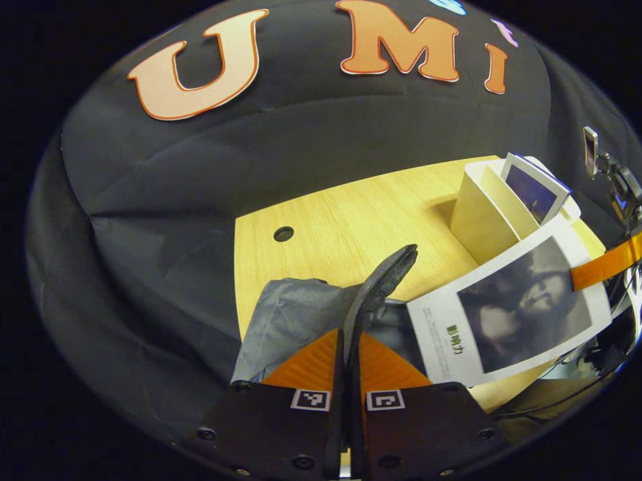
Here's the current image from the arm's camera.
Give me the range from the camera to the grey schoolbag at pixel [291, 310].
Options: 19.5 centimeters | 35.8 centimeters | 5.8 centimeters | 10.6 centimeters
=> 35.8 centimeters
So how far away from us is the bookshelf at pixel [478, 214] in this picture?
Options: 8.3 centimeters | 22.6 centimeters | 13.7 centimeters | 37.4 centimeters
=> 37.4 centimeters
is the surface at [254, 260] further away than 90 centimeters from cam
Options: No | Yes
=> No
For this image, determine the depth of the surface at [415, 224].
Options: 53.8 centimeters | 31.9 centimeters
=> 53.8 centimeters
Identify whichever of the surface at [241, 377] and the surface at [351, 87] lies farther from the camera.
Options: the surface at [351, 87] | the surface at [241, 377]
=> the surface at [351, 87]
